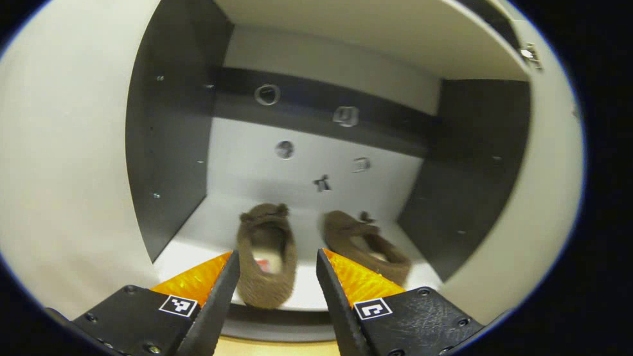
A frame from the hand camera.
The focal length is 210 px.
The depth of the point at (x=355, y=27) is 0.245 meters.
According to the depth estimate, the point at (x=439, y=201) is 0.361 meters from the camera.
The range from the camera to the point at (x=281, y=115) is 0.353 meters.
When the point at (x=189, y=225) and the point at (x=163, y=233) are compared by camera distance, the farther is the point at (x=189, y=225).
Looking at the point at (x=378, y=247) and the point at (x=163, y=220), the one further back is the point at (x=378, y=247).
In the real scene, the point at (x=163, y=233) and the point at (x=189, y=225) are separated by 0.074 meters, point to point.
